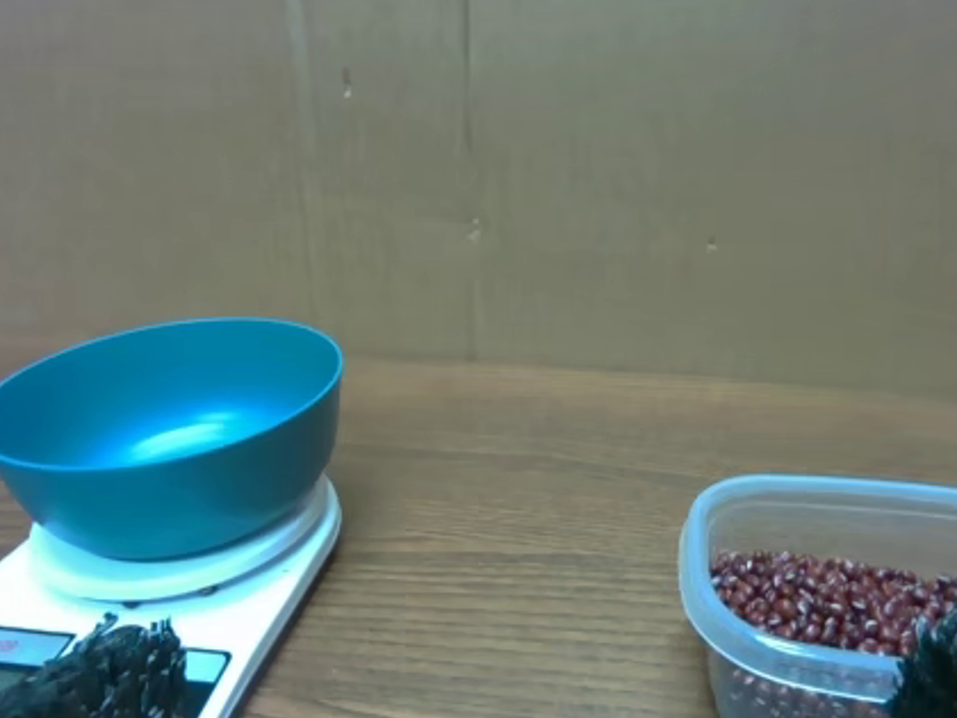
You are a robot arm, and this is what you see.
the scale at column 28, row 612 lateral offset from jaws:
Left: 9.2 inches
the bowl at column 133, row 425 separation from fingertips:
15.7 inches
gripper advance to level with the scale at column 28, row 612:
7.3 inches
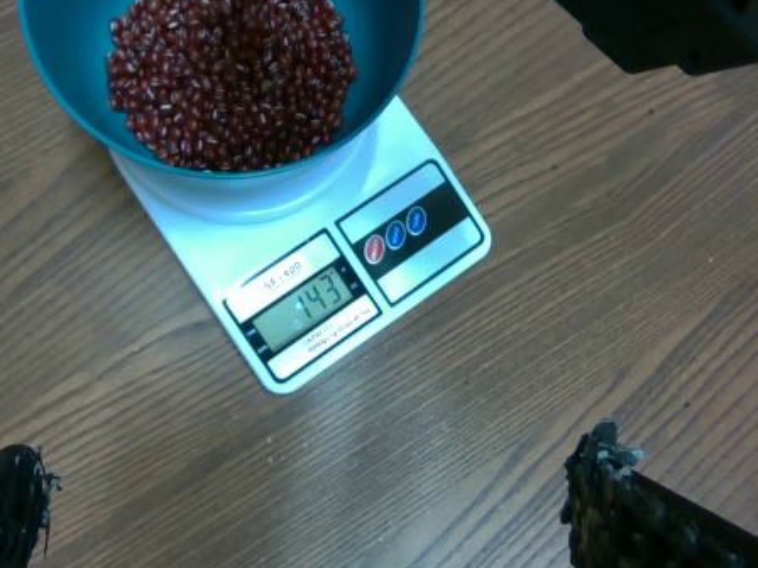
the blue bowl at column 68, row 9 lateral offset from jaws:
Left: 4.3 inches
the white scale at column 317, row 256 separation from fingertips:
8.0 inches
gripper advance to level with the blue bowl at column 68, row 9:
8.0 inches
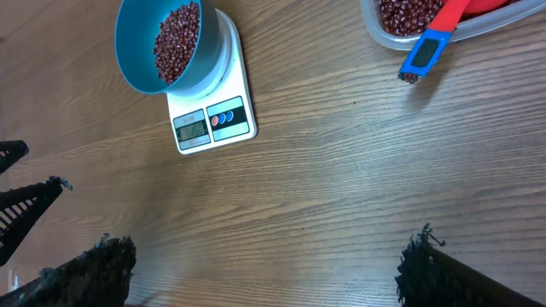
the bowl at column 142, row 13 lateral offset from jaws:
Left: 7.6 inches
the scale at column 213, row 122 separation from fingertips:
13.8 inches
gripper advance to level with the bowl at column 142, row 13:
15.2 inches
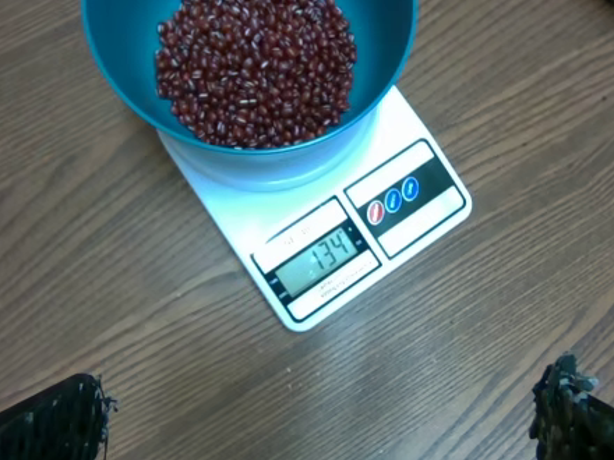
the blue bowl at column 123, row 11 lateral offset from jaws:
Left: 4.3 inches
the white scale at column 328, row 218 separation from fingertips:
8.0 inches
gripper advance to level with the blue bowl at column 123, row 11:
8.0 inches
